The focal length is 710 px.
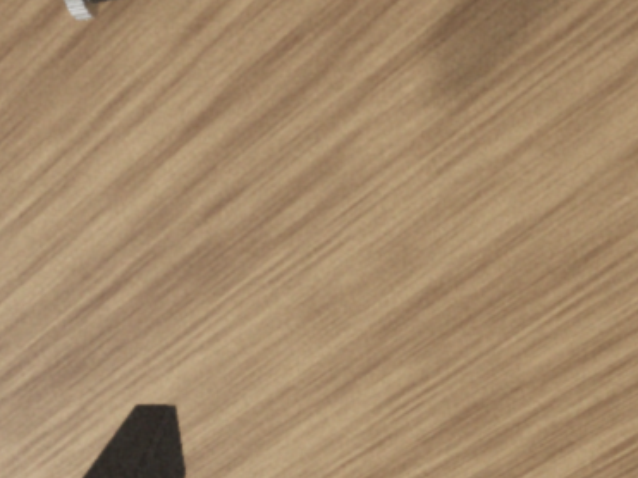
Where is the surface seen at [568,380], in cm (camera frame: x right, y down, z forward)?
(5.2, 3.0, 14.5)

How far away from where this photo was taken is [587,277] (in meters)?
0.14

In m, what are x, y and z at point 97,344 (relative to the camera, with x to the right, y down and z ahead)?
(-0.046, 0.022, 0.149)

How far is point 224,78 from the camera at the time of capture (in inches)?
4.97

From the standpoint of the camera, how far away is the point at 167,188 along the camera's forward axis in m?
0.14

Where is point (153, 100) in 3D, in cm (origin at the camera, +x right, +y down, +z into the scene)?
(-2.9, -2.5, 12.9)

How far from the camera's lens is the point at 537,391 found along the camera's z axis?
146 mm

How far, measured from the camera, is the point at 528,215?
13.2 cm

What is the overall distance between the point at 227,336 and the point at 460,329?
1.86 inches

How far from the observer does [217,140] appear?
0.429ft

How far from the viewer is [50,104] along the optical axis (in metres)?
0.13

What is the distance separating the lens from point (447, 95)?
0.408 feet

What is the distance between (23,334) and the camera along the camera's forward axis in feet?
0.49
